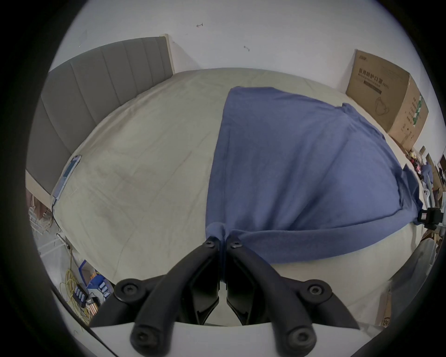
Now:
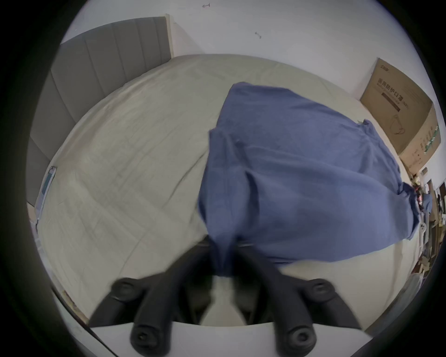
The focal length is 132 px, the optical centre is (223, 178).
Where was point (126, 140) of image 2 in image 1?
[157, 125]
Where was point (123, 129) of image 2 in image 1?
[152, 120]
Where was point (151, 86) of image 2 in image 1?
[165, 94]
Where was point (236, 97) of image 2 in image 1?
[234, 96]
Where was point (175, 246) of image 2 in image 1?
[206, 168]
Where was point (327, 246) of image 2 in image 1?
[313, 166]
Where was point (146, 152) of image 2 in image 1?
[176, 128]
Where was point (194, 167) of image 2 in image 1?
[213, 131]
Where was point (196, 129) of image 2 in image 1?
[210, 114]
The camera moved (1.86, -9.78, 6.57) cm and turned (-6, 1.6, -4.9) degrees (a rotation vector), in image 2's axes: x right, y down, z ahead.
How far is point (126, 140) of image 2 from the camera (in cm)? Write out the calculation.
Same point in image 1: (157, 125)
Lens distortion: too large to triangulate
Depth ≈ 17.9 cm
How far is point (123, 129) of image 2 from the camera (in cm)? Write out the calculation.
Same point in image 1: (152, 120)
Lens distortion: too large to triangulate
Depth ≈ 19.4 cm
